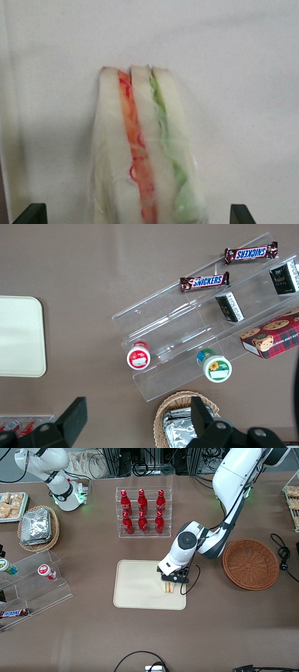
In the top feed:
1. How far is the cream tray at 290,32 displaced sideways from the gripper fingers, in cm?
Right by 10.5 centimetres.
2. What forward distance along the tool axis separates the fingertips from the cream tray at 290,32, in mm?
79 millimetres.
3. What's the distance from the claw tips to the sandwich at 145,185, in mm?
17 millimetres.
